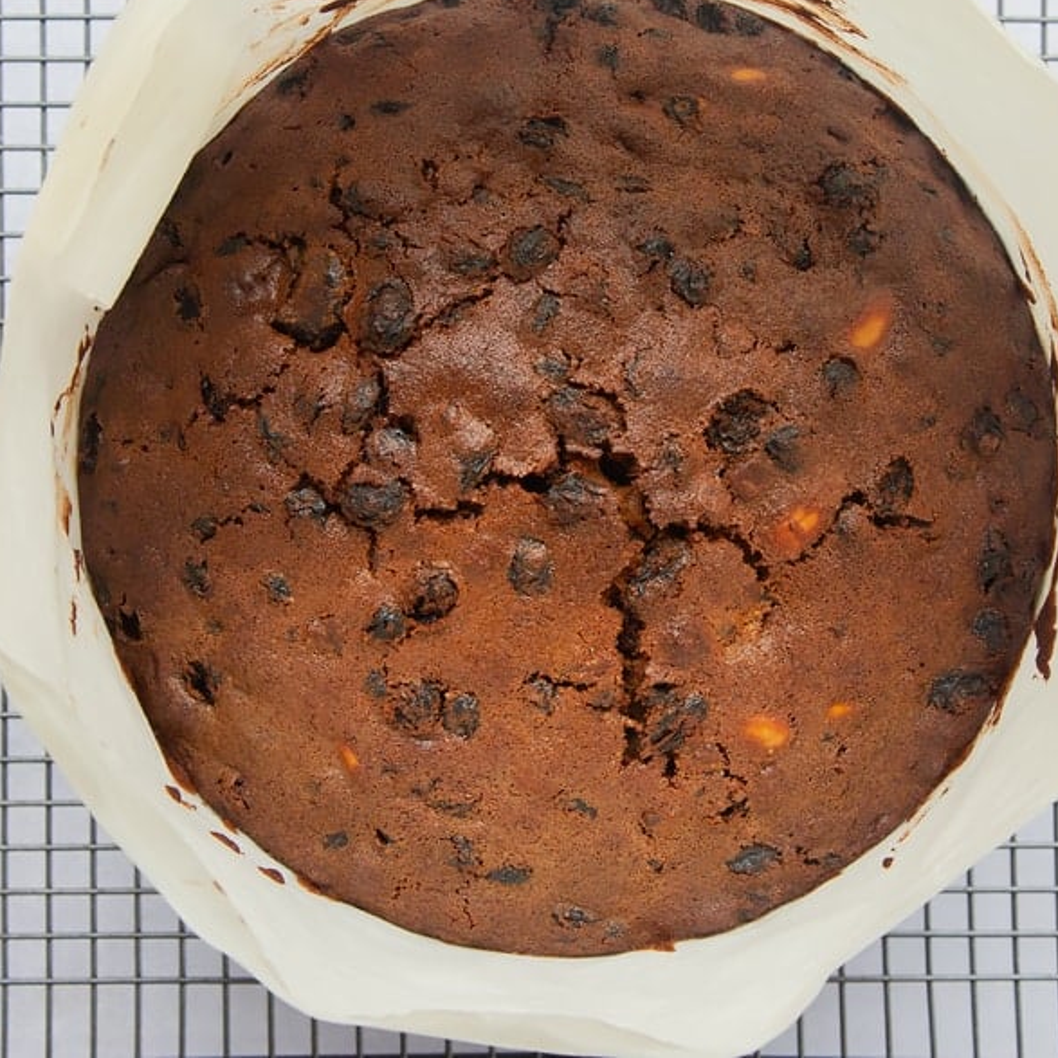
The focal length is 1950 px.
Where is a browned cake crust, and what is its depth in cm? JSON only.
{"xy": [570, 469], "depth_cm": 40.1}
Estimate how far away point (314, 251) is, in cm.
40.0
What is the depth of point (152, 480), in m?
0.405
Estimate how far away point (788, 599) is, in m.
0.407
